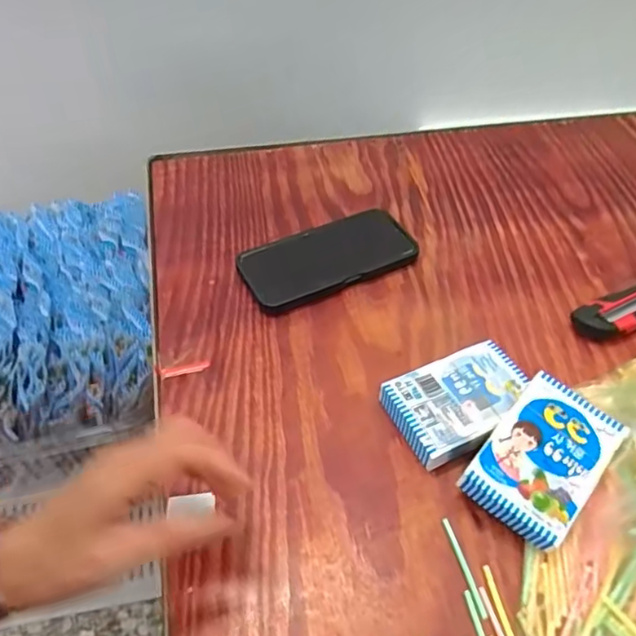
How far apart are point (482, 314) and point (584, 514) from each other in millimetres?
195

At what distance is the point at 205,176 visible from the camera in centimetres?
67.1

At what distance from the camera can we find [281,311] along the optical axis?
1.713 ft

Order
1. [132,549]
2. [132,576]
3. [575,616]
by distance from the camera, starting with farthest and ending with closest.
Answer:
[132,576]
[575,616]
[132,549]

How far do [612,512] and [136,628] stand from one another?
820 millimetres

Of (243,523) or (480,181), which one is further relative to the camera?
(480,181)

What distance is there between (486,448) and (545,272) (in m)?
0.244

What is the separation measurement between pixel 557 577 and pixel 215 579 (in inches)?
8.42

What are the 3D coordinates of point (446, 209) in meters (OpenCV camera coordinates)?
(0.137, -0.115, 0.623)

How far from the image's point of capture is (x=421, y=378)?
17.78 inches

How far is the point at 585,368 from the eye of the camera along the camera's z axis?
491 millimetres

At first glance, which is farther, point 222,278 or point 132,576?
point 132,576

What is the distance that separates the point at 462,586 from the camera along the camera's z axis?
0.369 m

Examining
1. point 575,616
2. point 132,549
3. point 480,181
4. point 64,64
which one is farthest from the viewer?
point 480,181

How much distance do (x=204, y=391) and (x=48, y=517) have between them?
0.173 meters

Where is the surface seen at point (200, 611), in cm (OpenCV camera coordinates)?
(-7.2, 18.0, 35.7)

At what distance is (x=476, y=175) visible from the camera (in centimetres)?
66.4

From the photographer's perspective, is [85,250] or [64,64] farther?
[85,250]

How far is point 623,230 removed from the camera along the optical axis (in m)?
0.614

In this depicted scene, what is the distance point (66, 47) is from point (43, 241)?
13.15 inches

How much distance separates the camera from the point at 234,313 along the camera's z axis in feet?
1.721

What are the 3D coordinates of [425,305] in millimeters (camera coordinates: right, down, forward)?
(98, -12, 533)

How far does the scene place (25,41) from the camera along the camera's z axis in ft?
1.238
